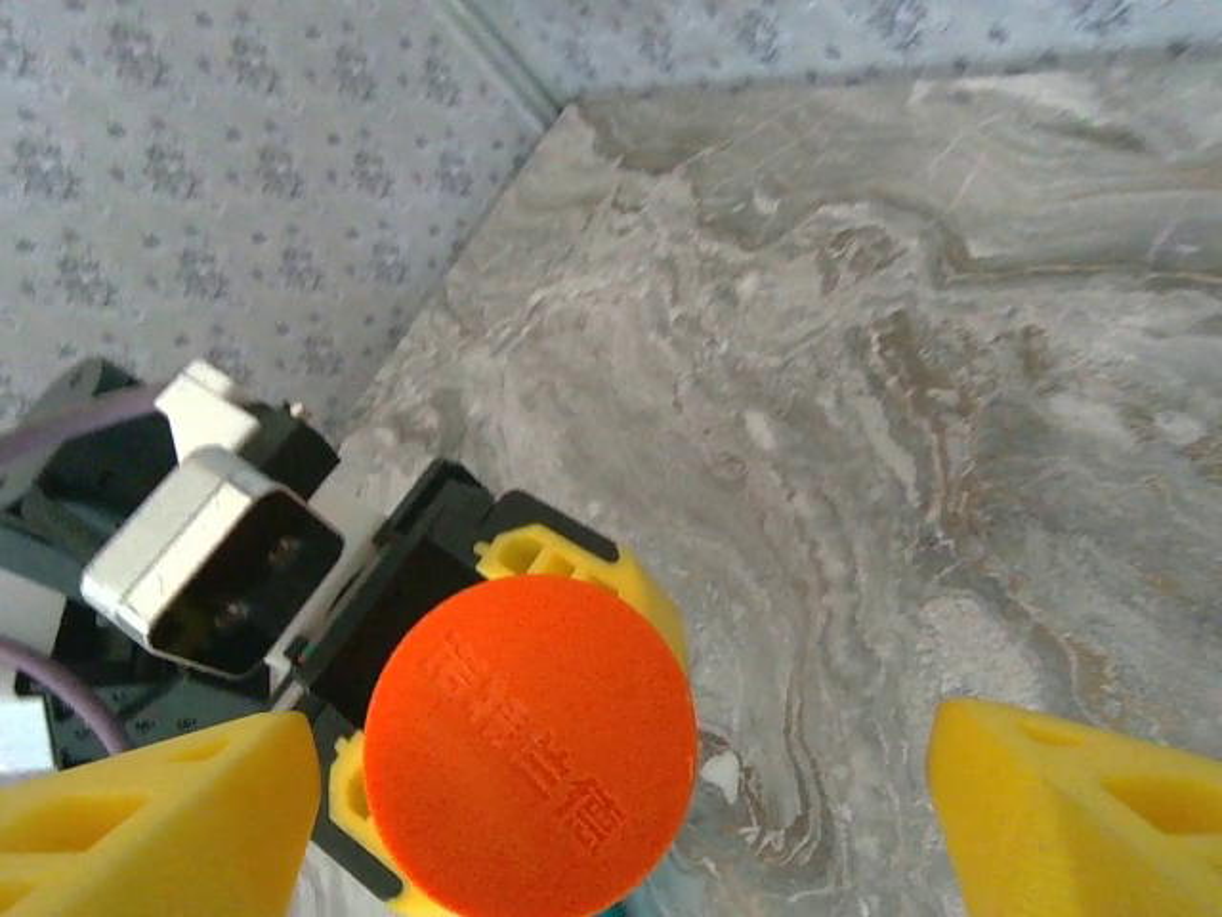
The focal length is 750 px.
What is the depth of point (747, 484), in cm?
40.0
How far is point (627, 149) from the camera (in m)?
0.644
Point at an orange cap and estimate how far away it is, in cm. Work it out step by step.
Location: (531, 721)
Edge pixels: (365, 746), (695, 746)
Apparent size = 695 - 365 = 330 px
True size ≈ 4.8 cm
Depth = focal length · true size / apparent size = 750 · 4.8 / 330 = 10.9 cm
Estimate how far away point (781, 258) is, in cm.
46.6
